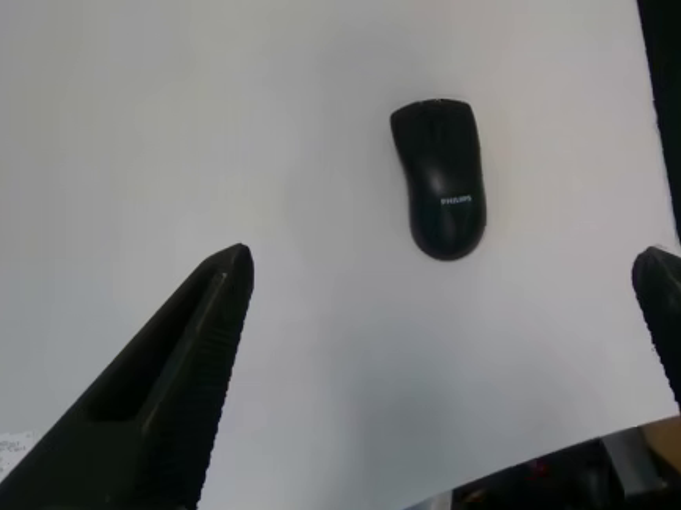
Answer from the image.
the mouse actual length: 10.9 centimeters.
